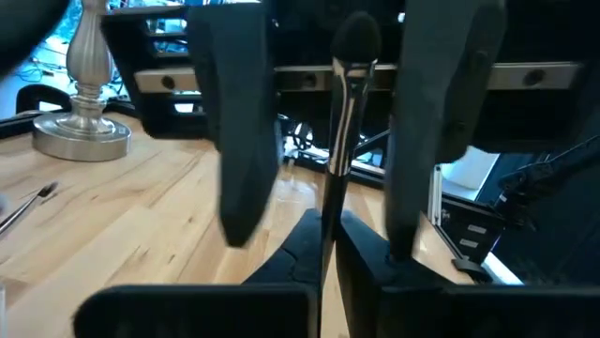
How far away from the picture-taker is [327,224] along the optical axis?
94mm

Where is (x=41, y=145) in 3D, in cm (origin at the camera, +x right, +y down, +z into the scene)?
(-36.6, -3.8, 42.2)

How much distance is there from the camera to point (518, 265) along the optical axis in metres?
2.248

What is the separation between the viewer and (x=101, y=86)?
17.76 inches

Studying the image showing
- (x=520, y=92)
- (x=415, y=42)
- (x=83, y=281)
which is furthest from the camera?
(x=83, y=281)

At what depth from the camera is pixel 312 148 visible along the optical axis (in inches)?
30.01

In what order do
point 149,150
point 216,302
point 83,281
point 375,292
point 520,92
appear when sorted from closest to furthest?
point 216,302 < point 375,292 < point 520,92 < point 83,281 < point 149,150

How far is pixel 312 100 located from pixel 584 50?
0.093 m

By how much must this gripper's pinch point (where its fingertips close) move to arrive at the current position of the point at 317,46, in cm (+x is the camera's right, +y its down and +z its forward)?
(-0.4, -6.5, 0.1)

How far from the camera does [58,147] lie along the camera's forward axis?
0.421m

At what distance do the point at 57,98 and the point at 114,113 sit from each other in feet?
0.393

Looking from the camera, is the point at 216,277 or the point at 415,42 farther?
the point at 216,277

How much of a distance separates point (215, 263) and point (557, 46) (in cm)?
32.3

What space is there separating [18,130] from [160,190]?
242 mm

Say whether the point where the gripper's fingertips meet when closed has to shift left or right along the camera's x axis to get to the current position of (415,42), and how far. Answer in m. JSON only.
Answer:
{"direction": "right", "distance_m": 0.023}

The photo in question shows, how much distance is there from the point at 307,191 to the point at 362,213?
0.111 meters

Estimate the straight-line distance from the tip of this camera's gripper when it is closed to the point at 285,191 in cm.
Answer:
44.2

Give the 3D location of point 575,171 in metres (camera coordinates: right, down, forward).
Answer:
(0.574, -0.001, 0.631)

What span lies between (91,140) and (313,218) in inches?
18.29

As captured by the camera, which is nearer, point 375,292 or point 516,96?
point 375,292

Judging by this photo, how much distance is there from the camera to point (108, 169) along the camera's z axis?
0.437 meters

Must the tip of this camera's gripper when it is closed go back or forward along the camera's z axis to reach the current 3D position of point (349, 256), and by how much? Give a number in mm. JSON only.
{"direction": "back", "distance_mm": 30}

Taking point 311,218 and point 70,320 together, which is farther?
point 70,320

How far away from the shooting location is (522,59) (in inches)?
4.12

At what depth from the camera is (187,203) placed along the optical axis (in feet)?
1.378

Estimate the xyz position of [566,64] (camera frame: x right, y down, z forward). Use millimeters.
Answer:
(91, -37, 103)

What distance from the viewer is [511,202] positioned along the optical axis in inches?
28.16
